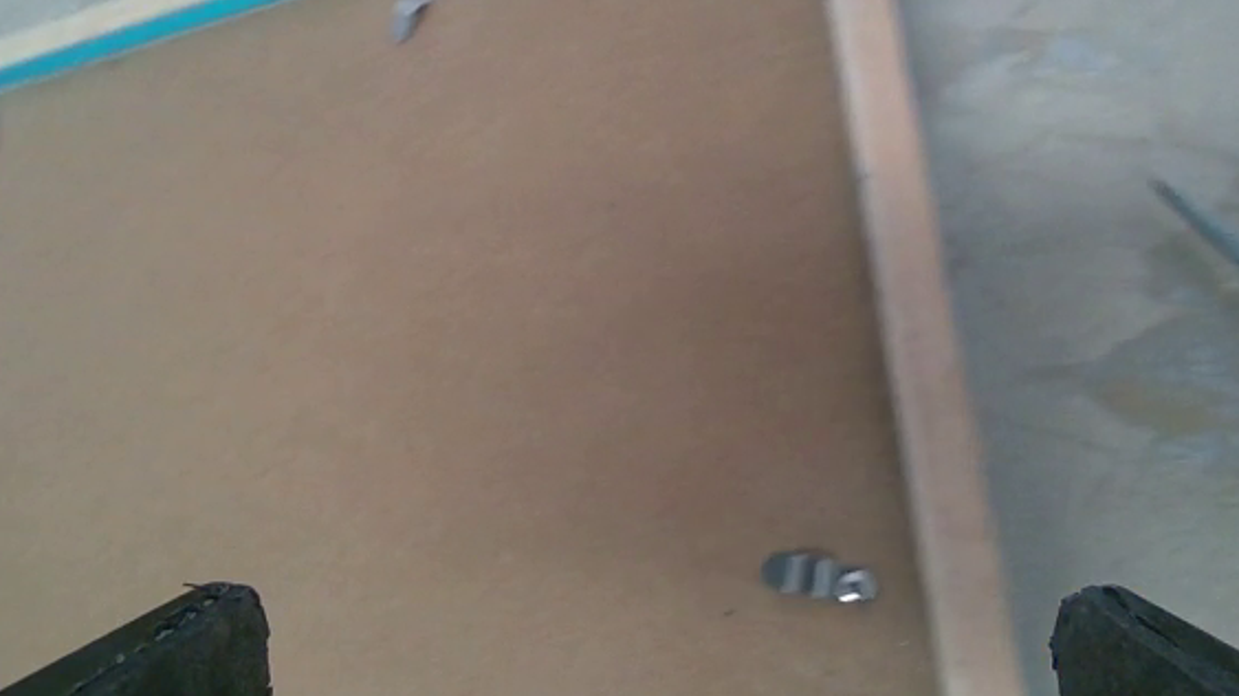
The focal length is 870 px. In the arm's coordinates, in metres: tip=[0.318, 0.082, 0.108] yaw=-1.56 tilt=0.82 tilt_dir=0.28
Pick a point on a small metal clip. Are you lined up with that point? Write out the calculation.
Small metal clip: pixel (821, 578)
Spot straight below the gripper: (788, 632)
Error right in the picture ≈ 0.008 m
Error up in the picture ≈ 0.011 m
Picture right, in the arm's axes = (cos(yaw), sin(yaw)) = (cos(-1.56), sin(-1.56)) = (0.011, -1.000)
Picture up, in the arm's axes = (-sin(yaw), cos(yaw)) = (1.000, 0.011)
Move = error right * picture right + error up * picture up = 0.008 * (0.011, -1.000) + 0.011 * (1.000, 0.011) = (0.011, -0.008) m
Goal = tip + move = (0.318, 0.082) + (0.011, -0.008) = (0.329, 0.074) m
Distance to move = sqrt(0.011^2 + (-0.008)^2) = 0.014 m
Lined up (within 0.02 m)? 0.014 < 0.02, so yes
